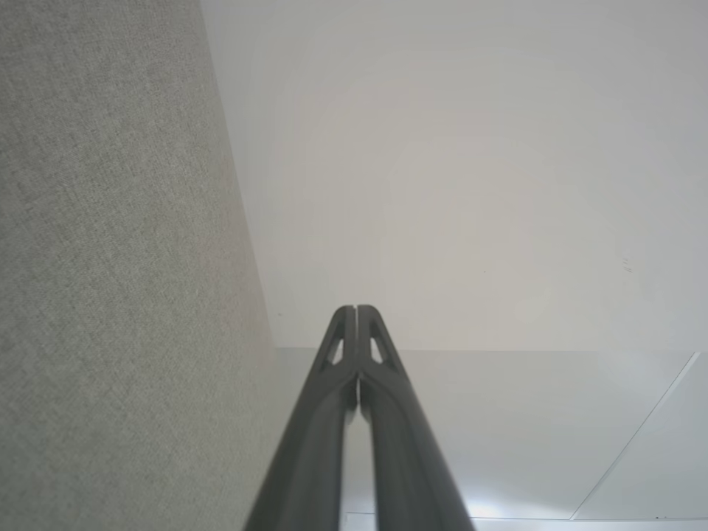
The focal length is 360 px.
Operator: Compute the depth of the point at (186, 298) in camera coordinates.
[A] 39.6 centimetres [B] 25.0 centimetres
Robot: B
Operator: Tell me the distance from the camera to the point at (629, 163).
[A] 48.7 centimetres [B] 32.5 centimetres
Robot: A
Operator: Compare the depth of the point at (262, 279) and the point at (416, 153). Which is farther?
[A] the point at (262, 279) [B] the point at (416, 153)
Robot: A
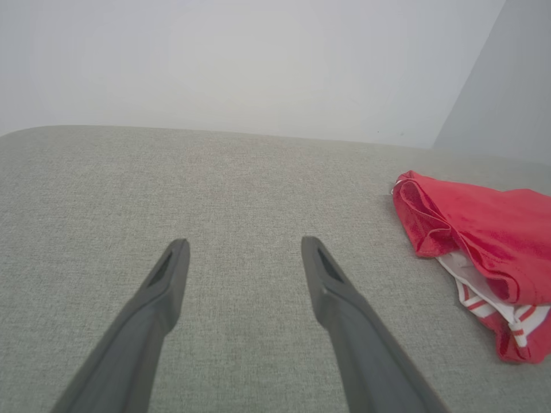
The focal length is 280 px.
Operator: Compute the depth of the point at (241, 183) in camera coordinates.
[A] 58.5 centimetres [B] 32.0 centimetres
Robot: B
Operator: Tell me the distance from the camera to the point at (132, 93).
[A] 57.9 centimetres [B] 30.3 centimetres
Robot: A
Operator: Compare the depth of the point at (87, 252) and the point at (68, 342). Which is farther?
[A] the point at (87, 252) [B] the point at (68, 342)
Robot: A
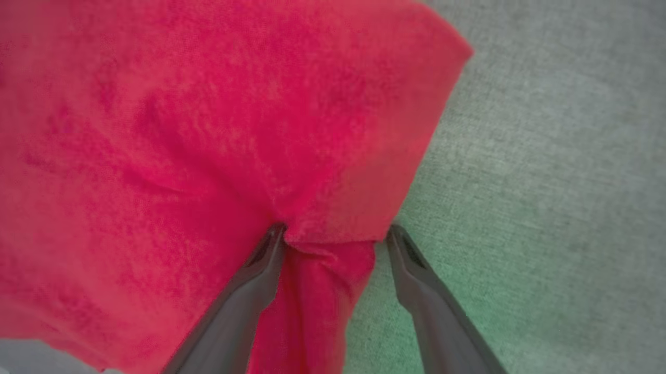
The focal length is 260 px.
Operator: Compute the depth of the point at (575, 24) in camera coordinates.
[A] 17.8 centimetres [B] 8.3 centimetres [C] 1.8 centimetres [D] 3.9 centimetres
Robot: B
Operator: Tell me the distance from the camera to the point at (502, 302).
[A] 14.4 centimetres [B] 22.3 centimetres [C] 9.3 centimetres
Robot: C
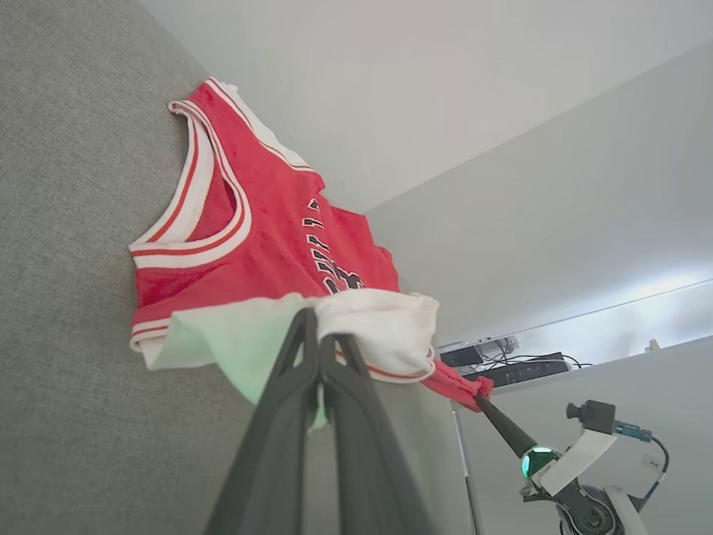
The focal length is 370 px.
Operator: Compute the depth of the point at (84, 175) in camera coordinates.
[A] 12.6 centimetres [B] 19.2 centimetres
Robot: B
Operator: Tell me the distance from the camera to the point at (360, 180).
[A] 135.3 centimetres [B] 77.5 centimetres [C] 236.0 centimetres
Robot: B
